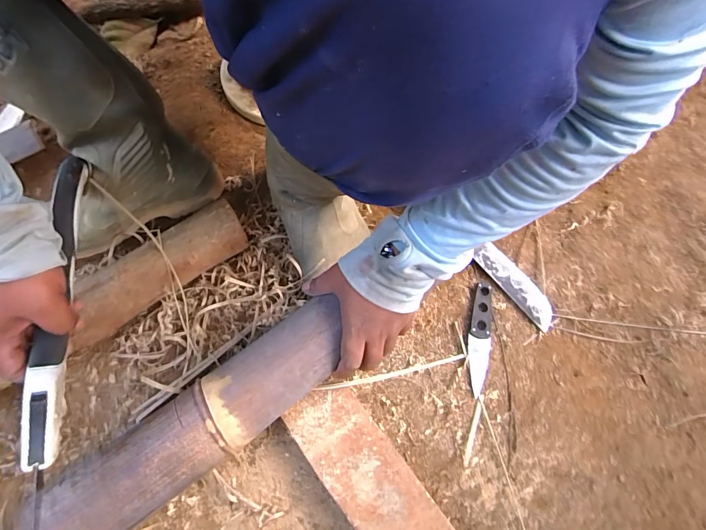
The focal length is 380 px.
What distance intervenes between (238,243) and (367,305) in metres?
0.221

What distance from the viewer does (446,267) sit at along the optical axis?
1.178ft

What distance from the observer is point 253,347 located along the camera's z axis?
1.344 feet

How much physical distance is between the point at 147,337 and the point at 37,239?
0.201 meters

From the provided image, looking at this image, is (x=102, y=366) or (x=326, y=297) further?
(x=102, y=366)

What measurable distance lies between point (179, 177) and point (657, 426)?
0.687m

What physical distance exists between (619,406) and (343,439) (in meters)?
0.362

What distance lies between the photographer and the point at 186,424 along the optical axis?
371 mm

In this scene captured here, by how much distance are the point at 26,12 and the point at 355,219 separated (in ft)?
1.301

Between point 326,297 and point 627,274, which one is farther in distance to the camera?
point 627,274

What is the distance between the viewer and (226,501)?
0.434 meters

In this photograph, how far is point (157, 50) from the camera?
2.207ft

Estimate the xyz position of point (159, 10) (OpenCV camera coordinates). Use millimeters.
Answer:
(-331, -433, 652)

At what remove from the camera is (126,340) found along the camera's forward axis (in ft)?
1.588

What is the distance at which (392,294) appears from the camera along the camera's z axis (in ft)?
1.236

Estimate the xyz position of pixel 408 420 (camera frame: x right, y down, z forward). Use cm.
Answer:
(6.9, 19.6, 48.2)

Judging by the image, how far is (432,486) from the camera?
458 millimetres

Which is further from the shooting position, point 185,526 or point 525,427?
point 525,427

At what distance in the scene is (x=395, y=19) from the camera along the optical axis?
0.136 meters

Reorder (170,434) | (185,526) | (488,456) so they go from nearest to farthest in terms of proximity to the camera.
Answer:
(170,434)
(185,526)
(488,456)

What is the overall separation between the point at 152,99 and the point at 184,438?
0.381 metres

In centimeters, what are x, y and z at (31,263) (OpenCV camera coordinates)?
(-25.9, -0.1, 30.8)

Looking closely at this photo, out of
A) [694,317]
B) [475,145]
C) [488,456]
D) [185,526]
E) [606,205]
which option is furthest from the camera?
[606,205]
